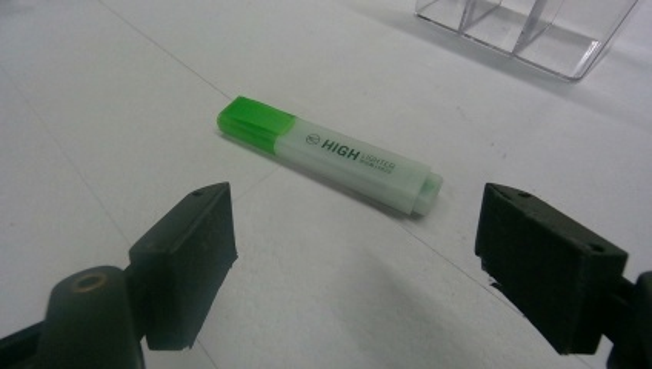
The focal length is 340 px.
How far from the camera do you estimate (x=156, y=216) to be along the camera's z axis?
16.1cm

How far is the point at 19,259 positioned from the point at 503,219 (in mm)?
195

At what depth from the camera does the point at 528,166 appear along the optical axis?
172 mm

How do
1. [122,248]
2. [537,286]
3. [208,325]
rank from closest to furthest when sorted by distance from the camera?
[537,286]
[208,325]
[122,248]

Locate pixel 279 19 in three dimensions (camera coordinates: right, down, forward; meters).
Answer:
(-0.037, -0.133, 0.269)

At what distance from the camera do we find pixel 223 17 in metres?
0.274

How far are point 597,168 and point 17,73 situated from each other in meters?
0.374

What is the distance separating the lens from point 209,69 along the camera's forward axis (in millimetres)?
231

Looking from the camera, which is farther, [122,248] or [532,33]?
[532,33]

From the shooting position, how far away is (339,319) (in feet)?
0.428

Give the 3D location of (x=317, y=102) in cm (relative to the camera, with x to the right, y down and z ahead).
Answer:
(-0.5, -5.1, 20.7)

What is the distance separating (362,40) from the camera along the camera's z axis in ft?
0.807

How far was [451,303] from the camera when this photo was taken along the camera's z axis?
0.133 meters

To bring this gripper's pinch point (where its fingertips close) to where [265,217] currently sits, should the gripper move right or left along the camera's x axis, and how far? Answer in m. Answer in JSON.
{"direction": "left", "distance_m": 0.037}

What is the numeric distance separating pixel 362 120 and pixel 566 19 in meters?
0.197

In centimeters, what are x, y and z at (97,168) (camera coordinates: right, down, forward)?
(-12.4, -0.9, 18.0)

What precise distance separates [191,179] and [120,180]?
0.038 m

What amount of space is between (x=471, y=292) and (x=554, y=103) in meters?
0.138

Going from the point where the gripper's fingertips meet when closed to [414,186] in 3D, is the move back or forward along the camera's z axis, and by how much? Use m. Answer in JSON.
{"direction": "forward", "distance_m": 0.037}

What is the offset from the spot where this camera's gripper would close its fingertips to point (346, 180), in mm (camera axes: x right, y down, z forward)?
(1, -8, 49)

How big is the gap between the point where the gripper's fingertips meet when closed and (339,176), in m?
0.051

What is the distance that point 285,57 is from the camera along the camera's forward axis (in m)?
0.237

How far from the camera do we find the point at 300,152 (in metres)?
0.167

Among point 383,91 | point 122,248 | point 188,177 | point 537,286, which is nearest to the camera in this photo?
point 537,286

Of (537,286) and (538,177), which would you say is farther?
(538,177)

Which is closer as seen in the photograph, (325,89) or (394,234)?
(394,234)

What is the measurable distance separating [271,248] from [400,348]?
6.6cm
